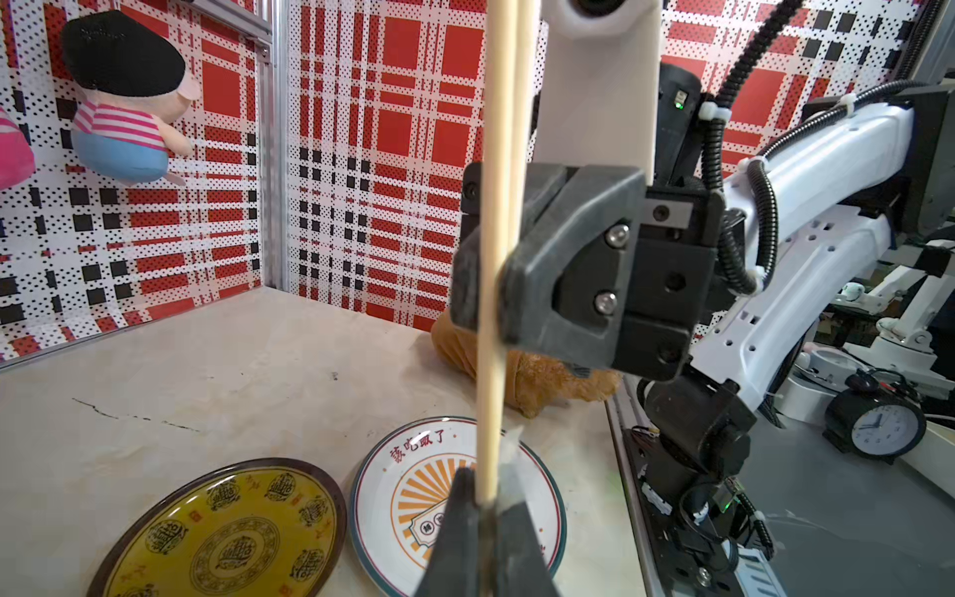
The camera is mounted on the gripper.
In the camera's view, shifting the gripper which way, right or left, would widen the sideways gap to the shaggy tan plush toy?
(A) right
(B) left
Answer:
B
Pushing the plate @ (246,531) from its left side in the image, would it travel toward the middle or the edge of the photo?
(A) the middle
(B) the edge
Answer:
A
